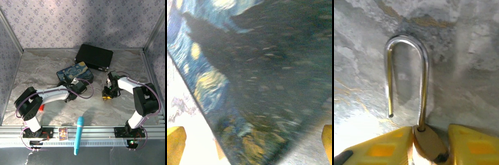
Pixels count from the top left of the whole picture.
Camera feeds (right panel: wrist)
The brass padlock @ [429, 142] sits 0.7cm from the gripper's fingertips.
